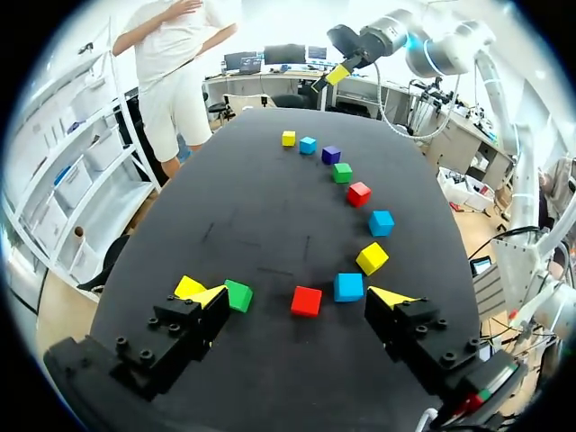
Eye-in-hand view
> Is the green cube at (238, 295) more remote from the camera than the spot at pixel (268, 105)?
No
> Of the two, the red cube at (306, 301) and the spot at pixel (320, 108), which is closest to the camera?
The red cube at (306, 301)
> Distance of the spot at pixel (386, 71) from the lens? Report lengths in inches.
76.8 in
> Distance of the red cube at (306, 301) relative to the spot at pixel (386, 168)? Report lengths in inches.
15.1 in
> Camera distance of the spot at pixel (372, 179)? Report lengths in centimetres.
39.5 cm
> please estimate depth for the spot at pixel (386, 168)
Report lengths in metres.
0.428 m
